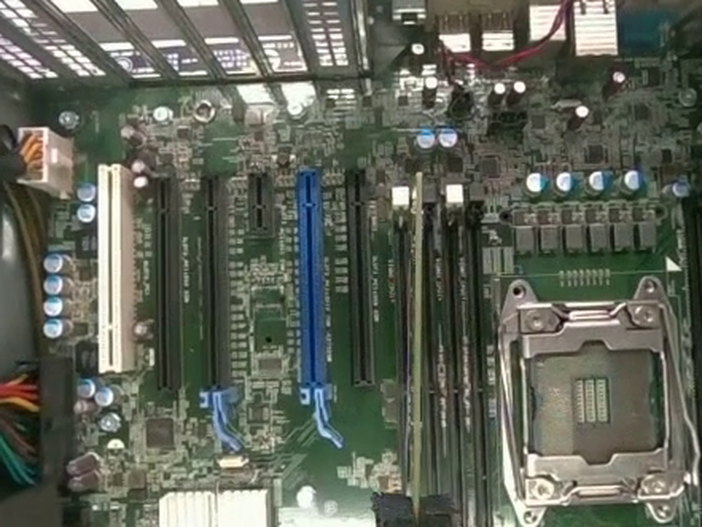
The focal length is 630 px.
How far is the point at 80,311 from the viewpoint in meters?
0.27

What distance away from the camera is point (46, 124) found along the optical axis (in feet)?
0.93

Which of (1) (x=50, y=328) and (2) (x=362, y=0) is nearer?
(2) (x=362, y=0)

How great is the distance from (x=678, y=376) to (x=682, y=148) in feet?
0.32

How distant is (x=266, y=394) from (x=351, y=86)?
0.14 m

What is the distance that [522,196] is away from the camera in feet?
0.88

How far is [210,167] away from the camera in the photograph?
278mm

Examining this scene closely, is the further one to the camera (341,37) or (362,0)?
(341,37)

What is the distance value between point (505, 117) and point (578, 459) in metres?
0.14

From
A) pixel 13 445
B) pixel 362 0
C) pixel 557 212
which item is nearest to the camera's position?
pixel 362 0

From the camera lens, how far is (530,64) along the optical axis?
270 mm

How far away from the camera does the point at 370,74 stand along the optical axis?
275 millimetres

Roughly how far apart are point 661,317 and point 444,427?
0.335 ft

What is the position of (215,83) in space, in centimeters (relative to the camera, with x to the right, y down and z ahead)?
(-5.9, -7.9, 28.0)

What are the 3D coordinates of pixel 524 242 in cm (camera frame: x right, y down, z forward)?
(7.3, -0.9, 26.2)

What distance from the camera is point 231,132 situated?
0.28 meters

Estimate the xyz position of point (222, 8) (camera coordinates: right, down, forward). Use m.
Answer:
(-0.044, -0.087, 0.218)

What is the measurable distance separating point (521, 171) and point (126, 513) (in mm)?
223

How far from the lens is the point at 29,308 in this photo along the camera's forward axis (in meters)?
0.27

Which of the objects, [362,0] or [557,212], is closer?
[362,0]

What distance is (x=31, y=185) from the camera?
261 mm

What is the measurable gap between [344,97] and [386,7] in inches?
1.68

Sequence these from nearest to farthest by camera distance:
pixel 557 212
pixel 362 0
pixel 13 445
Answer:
pixel 362 0
pixel 13 445
pixel 557 212
